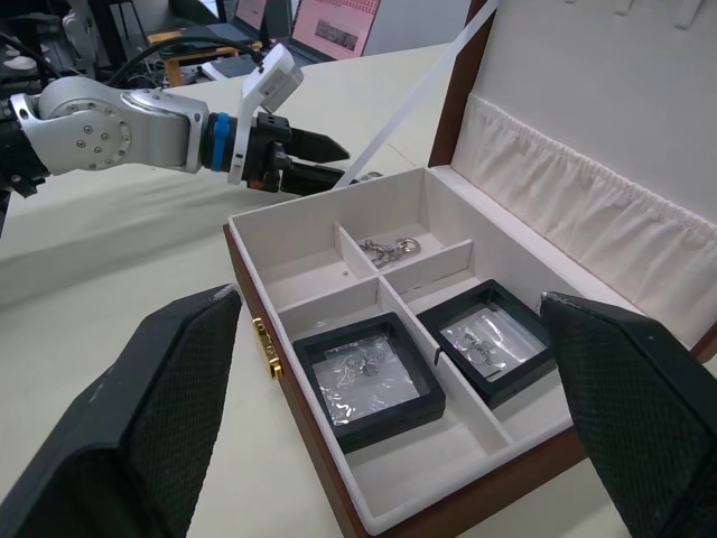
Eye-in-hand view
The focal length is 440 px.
is the point at (617, 293) nearer to camera compared to the point at (503, 188)
Options: Yes | No
Yes

how far is it the point at (532, 517) to the point at (483, 92)
Options: 27.1 cm | 16.8 cm
27.1 cm

Who's farther from the camera here, the point at (158, 286) or the point at (549, 154)?
Options: the point at (549, 154) | the point at (158, 286)
the point at (158, 286)

which of the point at (532, 517) and the point at (483, 92) does the camera see from farther away
Options: the point at (532, 517) | the point at (483, 92)
the point at (483, 92)

What is the distance between the camera and the point at (661, 309)?
Options: 113.9 cm | 23.6 cm | 10.7 cm | 51.8 cm
23.6 cm

What is the true 3D distance from the point at (549, 154) to the point at (503, 188)?
Options: 7.0 cm | 4.4 cm
4.4 cm

I want to know how far the point at (158, 286) is from the point at (617, 293).
Options: 7.3 cm | 31.4 cm | 15.1 cm
31.4 cm

